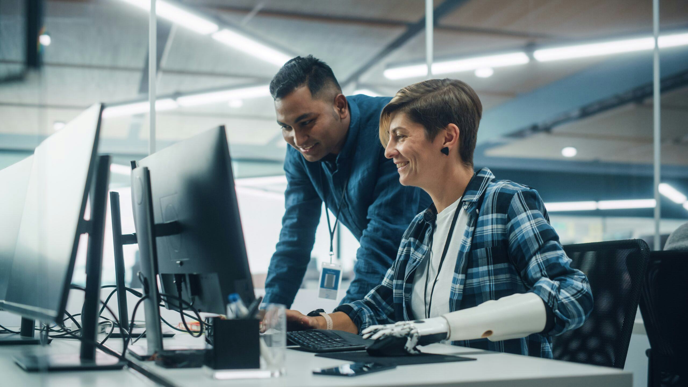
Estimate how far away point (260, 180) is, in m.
3.752
